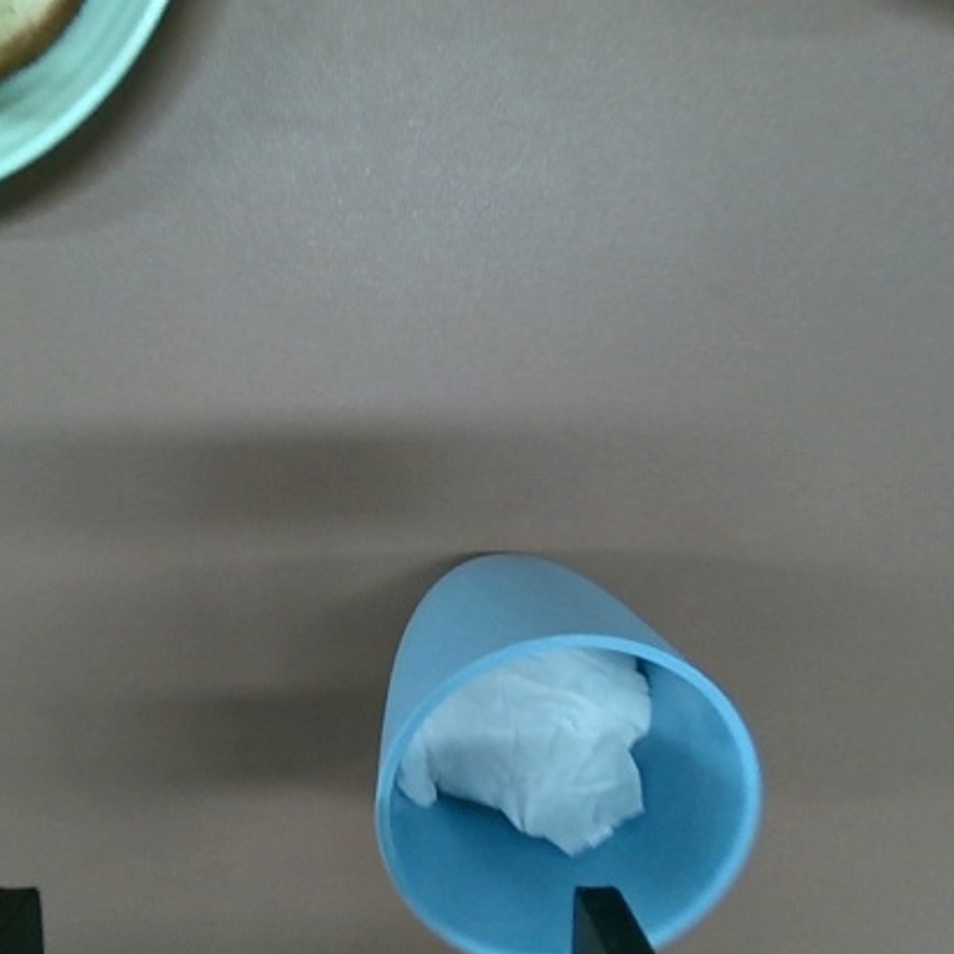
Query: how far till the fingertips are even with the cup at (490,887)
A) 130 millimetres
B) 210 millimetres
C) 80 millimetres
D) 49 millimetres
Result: D) 49 millimetres
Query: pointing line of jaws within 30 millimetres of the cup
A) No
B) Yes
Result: A) No
